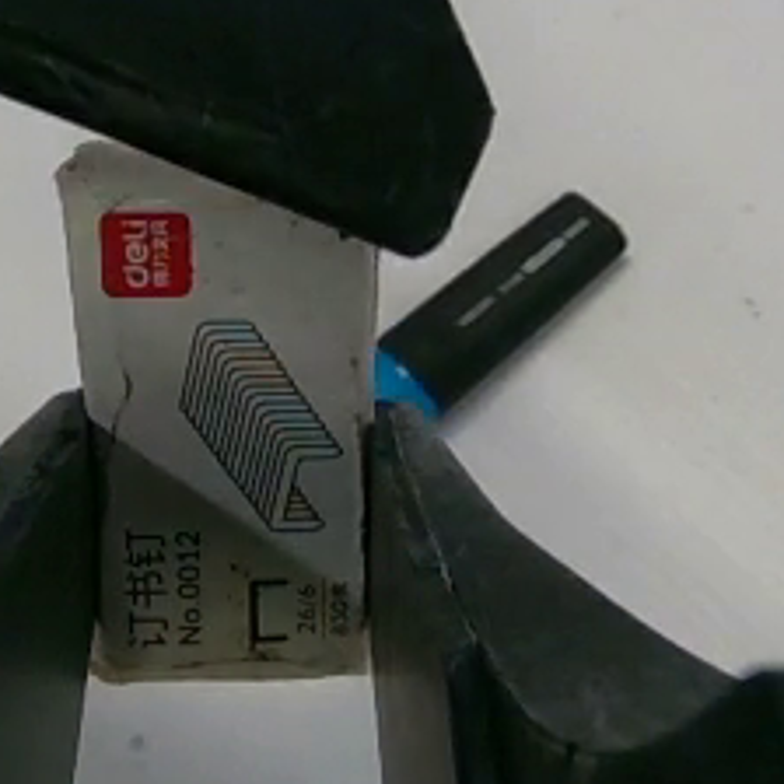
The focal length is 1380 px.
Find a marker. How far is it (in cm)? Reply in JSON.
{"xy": [477, 323], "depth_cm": 36.2}
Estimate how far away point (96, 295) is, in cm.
12.8
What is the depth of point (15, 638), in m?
0.104
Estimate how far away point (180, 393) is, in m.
0.130
